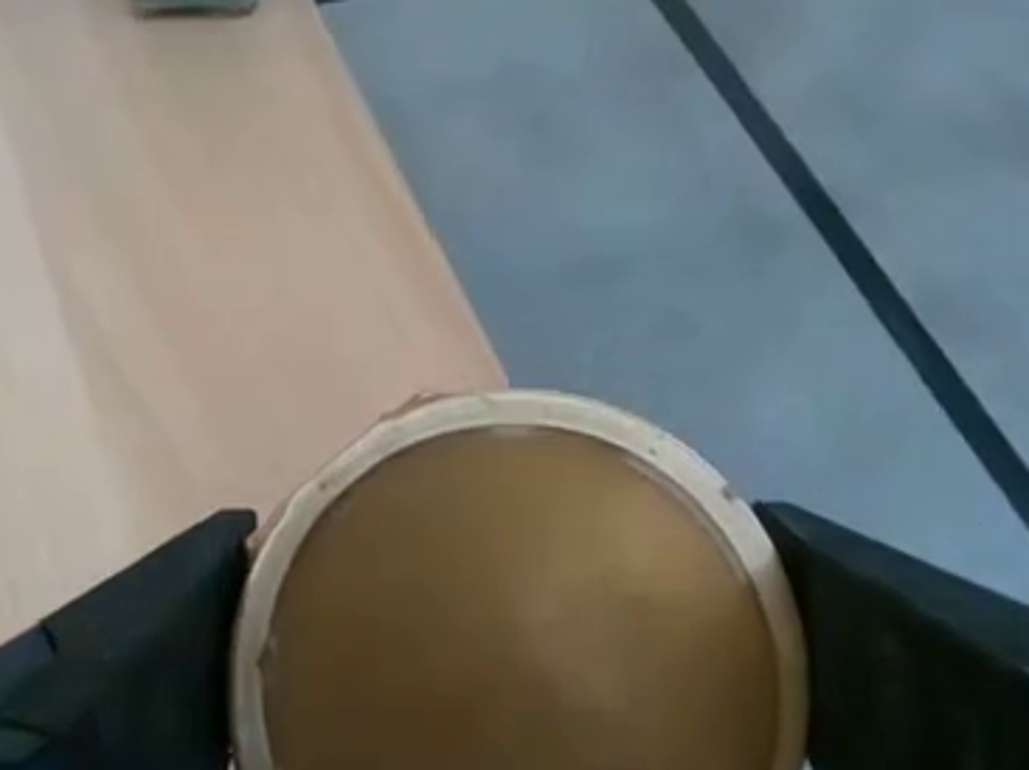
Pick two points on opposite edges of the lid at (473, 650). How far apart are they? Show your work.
Real size ≈ 5.7 cm
Endpoints: (237, 650), (802, 650)
Size in pixels = 802 - 237 = 565 px
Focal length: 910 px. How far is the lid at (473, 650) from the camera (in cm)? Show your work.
Depth = focal length × real size / size in pixels = 910 × 5.7 / 565 = 9.2 cm
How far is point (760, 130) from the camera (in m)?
1.663
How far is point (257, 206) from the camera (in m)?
0.265
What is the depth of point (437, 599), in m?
0.091
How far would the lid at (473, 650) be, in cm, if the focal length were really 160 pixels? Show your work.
Depth = focal length × real size / size in pixels = 160 × 5.7 / 565 = 1.6 cm
